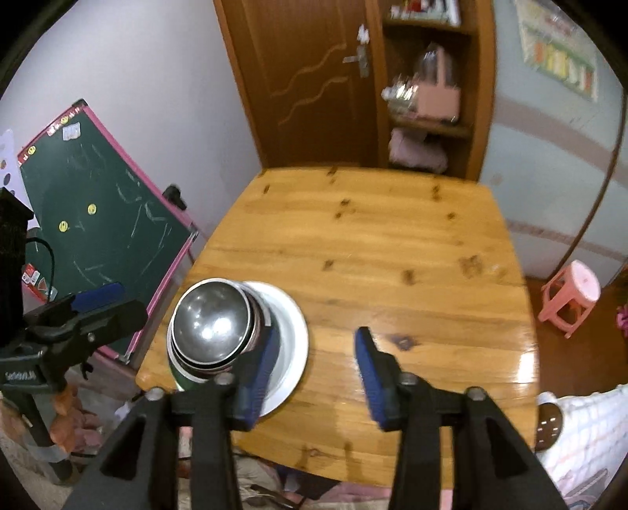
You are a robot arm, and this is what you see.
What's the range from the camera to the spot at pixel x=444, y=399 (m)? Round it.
From where the picture was taken, the spot at pixel x=444, y=399 is about 0.06 m away.
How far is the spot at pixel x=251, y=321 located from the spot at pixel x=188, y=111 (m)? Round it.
The vector from the spot at pixel x=251, y=321 to the spot at pixel x=188, y=111 has a length of 1.20 m.
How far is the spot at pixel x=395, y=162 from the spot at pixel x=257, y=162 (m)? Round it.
The 3D distance between the spot at pixel x=395, y=162 and the spot at pixel x=257, y=162 comes to 1.03 m.
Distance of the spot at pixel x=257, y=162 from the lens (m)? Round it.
The spot at pixel x=257, y=162 appears at a camera distance of 1.61 m.
